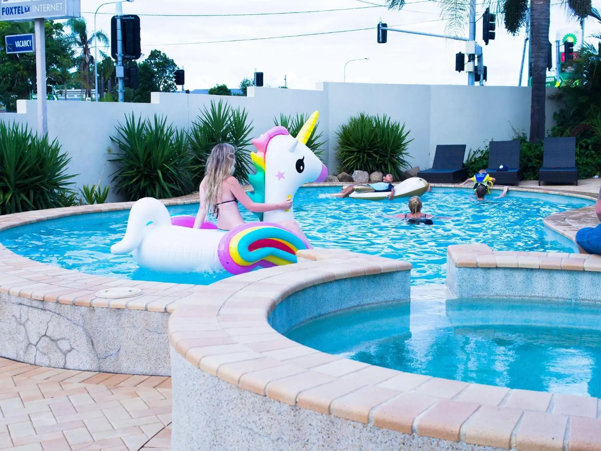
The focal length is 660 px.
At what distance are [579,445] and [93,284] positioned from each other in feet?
11.9

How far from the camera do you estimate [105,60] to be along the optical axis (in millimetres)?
62375

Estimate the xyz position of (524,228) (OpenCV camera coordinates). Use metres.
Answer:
(3.53, 0.05, 10.32)

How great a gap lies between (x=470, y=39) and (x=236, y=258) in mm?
20374

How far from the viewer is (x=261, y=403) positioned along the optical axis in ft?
7.96

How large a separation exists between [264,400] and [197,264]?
378cm

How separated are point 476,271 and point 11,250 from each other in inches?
201

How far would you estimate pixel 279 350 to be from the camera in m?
2.90

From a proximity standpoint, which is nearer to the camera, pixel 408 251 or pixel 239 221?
pixel 239 221

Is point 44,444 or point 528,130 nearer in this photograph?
point 44,444

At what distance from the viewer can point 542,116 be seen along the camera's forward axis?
1911 centimetres

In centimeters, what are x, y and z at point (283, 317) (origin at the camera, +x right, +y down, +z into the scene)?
(-10, 58, 413)

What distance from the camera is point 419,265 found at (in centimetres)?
777

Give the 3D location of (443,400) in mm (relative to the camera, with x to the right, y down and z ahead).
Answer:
(505, 618, 2322)

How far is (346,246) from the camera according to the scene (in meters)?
9.09

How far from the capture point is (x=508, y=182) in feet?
52.6

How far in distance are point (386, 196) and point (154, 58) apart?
204ft

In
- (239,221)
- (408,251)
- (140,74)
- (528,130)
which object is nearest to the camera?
(239,221)

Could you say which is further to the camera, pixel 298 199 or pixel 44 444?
pixel 298 199

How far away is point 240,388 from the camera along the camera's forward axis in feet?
8.15

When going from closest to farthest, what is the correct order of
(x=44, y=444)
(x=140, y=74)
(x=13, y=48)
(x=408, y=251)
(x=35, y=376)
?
1. (x=44, y=444)
2. (x=35, y=376)
3. (x=408, y=251)
4. (x=13, y=48)
5. (x=140, y=74)

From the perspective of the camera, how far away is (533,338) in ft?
15.4

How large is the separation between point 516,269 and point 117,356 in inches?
128
